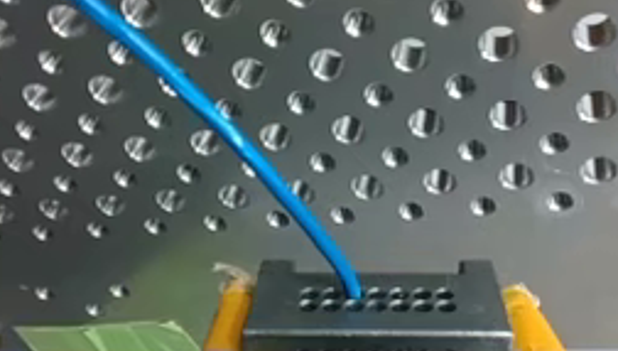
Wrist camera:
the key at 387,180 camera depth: Not in this picture.
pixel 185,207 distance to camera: 22.2 cm.
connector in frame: Yes.
